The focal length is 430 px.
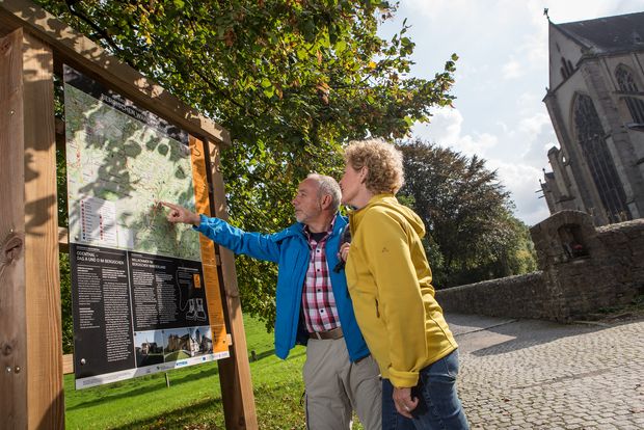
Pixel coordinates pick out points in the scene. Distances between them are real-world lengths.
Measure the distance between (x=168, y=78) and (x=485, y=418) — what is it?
21.6 ft

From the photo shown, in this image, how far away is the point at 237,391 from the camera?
121 inches

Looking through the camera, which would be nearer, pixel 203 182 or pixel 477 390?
pixel 203 182

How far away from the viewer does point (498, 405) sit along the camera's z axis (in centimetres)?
579

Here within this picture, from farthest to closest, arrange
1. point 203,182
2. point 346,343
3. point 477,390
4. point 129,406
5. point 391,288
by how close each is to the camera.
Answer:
point 129,406 > point 477,390 > point 203,182 > point 346,343 > point 391,288

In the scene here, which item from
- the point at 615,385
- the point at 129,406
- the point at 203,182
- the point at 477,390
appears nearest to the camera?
the point at 203,182

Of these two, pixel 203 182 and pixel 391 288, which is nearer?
pixel 391 288

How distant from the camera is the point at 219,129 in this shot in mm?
3758

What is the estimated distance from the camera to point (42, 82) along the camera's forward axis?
2.09 meters

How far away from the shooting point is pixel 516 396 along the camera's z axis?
600 centimetres

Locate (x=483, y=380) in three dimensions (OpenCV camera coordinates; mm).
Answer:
(2833, 2906, 7473)

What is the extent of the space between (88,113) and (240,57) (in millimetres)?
2453

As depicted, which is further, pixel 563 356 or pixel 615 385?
pixel 563 356

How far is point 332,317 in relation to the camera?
2693 millimetres

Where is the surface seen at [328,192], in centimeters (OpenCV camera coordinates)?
(5, -16, 311)

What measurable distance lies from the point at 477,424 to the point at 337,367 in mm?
3533

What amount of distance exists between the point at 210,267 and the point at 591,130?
39.6 m

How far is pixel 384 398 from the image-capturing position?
83.2 inches

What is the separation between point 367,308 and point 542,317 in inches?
554

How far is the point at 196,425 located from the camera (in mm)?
6836

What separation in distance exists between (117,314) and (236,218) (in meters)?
5.11

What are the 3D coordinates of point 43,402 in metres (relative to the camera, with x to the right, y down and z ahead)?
(-1.12, 0.75, 1.71)

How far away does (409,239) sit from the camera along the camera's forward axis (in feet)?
6.70
